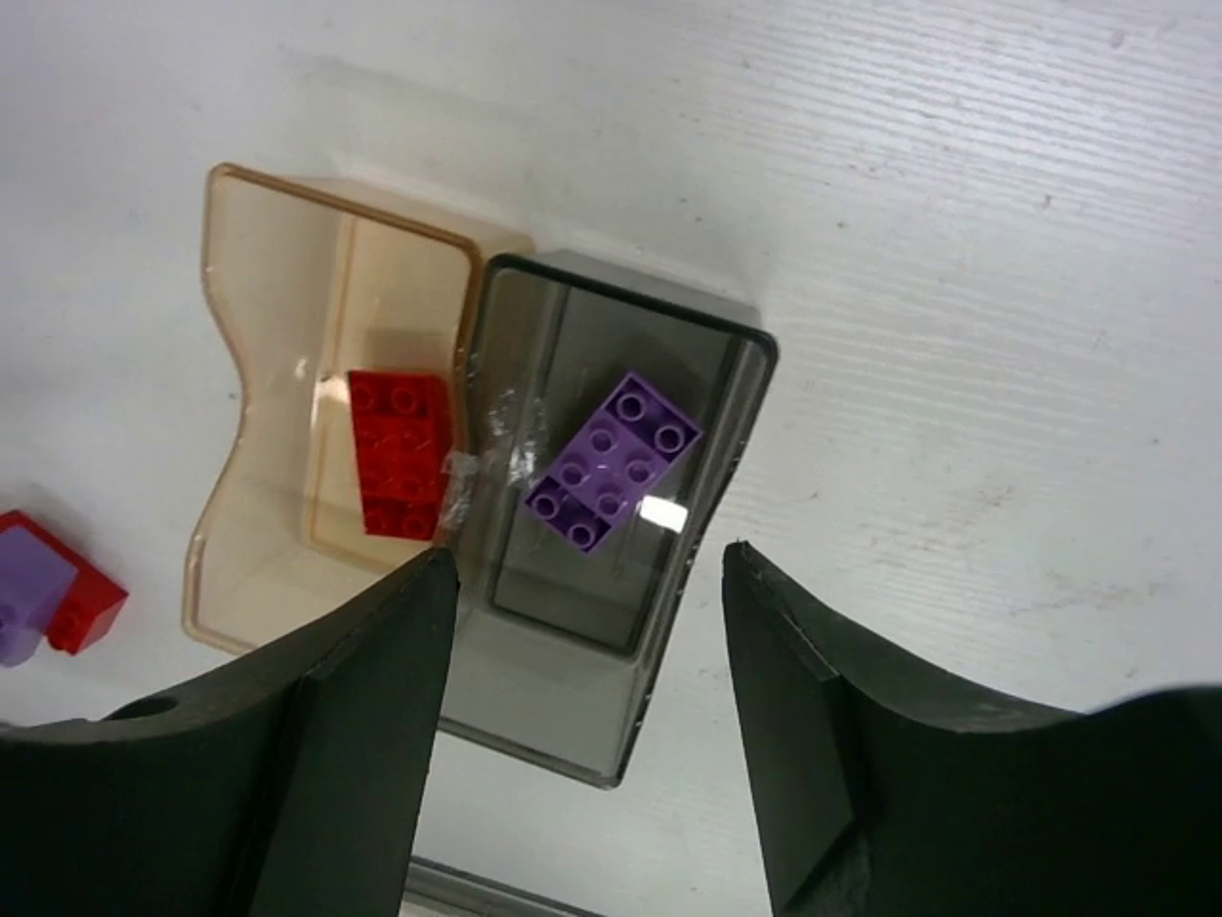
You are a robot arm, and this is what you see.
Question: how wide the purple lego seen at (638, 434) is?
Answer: About 3 cm.

